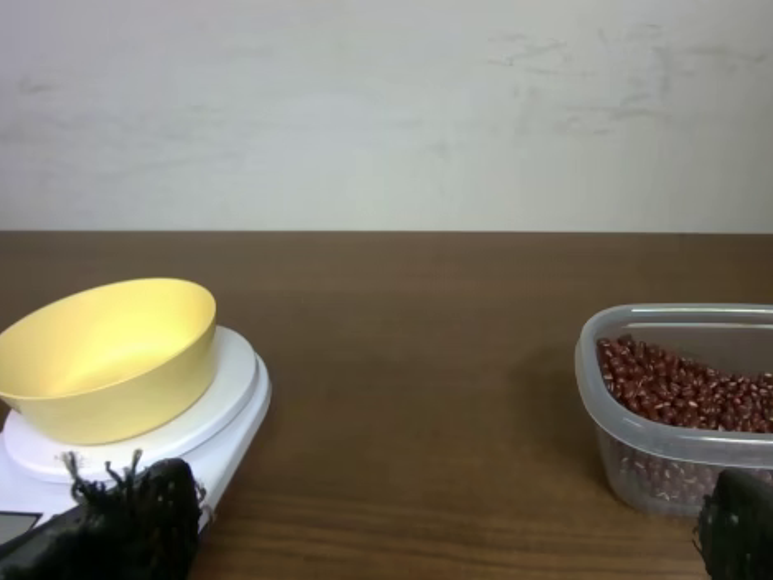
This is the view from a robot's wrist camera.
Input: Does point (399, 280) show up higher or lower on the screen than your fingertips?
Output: higher
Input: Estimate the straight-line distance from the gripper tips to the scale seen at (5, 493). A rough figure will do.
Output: 12 inches
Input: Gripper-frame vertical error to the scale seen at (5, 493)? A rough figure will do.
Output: down by 6 inches
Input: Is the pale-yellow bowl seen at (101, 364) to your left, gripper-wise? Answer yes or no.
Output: yes
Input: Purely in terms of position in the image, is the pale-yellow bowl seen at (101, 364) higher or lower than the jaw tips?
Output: higher
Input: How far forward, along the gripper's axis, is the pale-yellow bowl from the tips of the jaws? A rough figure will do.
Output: 9 inches
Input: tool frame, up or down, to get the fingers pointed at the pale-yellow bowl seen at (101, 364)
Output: down
